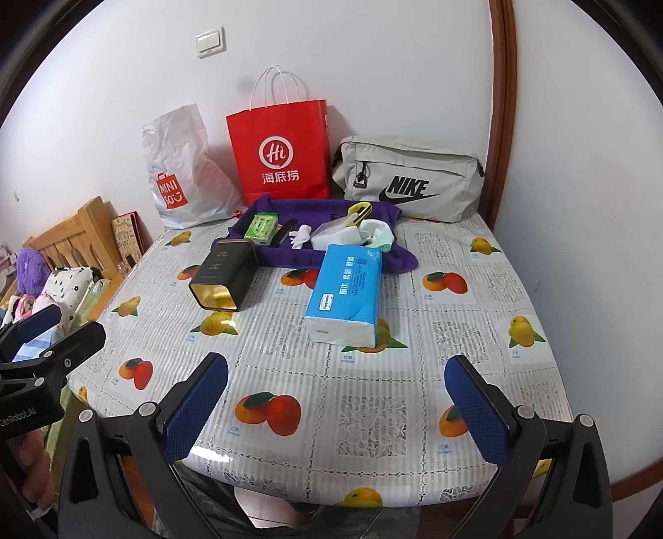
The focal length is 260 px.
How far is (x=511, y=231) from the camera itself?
0.612 metres

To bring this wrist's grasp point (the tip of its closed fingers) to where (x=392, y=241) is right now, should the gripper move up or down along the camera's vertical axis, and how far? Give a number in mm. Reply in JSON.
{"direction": "up", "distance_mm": 107}

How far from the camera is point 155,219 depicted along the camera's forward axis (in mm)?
781

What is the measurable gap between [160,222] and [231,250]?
2.158ft

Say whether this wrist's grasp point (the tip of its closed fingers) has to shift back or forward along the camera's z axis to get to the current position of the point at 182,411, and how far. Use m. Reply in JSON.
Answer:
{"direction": "back", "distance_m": 0.063}

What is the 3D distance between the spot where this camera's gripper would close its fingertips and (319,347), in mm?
218

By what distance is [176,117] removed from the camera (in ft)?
1.304

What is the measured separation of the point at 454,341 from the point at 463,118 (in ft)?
2.044

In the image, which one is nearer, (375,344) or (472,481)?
(472,481)

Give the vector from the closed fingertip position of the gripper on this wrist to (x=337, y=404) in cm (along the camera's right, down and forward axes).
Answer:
(-0.1, 10.9, 14.8)

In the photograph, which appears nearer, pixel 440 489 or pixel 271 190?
pixel 440 489

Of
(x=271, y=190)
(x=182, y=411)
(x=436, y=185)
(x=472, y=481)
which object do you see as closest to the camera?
(x=182, y=411)

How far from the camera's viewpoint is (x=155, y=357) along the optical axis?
32.4 cm

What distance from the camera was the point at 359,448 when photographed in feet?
0.772

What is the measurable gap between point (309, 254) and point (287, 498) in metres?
0.374

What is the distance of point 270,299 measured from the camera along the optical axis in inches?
16.23

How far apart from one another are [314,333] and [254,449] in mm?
170

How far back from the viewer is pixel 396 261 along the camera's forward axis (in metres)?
0.432

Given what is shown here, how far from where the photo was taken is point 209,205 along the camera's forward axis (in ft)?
1.880

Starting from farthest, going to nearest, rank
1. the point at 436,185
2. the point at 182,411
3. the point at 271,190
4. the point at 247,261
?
1. the point at 271,190
2. the point at 436,185
3. the point at 247,261
4. the point at 182,411

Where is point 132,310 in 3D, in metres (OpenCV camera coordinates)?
(-0.420, 0.058, 0.399)

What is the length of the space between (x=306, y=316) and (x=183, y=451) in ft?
0.830

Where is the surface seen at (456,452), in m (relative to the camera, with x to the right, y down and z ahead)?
(0.135, 0.192, 0.218)

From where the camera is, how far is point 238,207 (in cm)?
64.7

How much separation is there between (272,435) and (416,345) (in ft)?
0.725

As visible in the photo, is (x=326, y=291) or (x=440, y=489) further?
(x=326, y=291)

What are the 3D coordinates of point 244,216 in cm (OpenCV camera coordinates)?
(-22.0, -15.5, 56.3)
